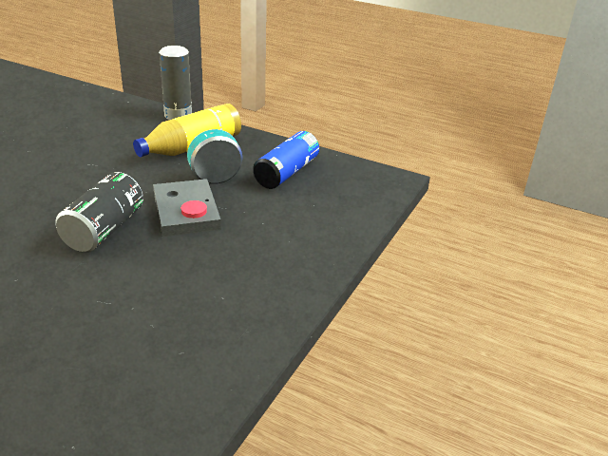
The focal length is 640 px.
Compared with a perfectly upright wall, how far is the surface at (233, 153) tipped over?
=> 0 degrees
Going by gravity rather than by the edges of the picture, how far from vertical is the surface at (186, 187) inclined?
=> 90 degrees
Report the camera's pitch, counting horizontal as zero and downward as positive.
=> 34 degrees
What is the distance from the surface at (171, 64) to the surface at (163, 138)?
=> 17.4 centimeters
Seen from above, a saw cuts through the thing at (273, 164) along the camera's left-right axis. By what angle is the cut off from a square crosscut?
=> 29 degrees
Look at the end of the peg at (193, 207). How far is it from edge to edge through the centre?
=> 3.7 centimeters
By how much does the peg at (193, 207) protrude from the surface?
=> 0.7 centimeters
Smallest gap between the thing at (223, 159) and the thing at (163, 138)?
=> 6.2 centimeters
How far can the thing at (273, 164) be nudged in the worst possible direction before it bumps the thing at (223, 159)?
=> 2.1 centimeters
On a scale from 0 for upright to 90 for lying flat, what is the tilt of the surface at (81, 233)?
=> 0 degrees
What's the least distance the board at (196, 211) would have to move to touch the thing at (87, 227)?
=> 2.0 centimeters
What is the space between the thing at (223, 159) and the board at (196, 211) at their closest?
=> 0.6 centimeters
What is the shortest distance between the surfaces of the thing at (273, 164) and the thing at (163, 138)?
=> 10.7 centimeters
